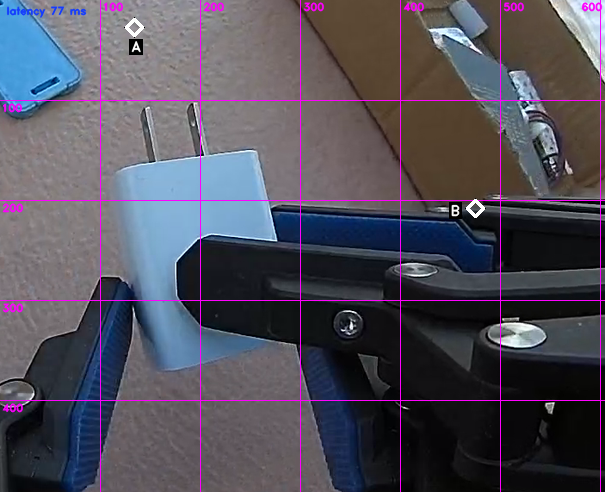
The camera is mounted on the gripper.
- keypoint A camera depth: 9 inches
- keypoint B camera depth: 5 inches
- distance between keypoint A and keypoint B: 7 inches
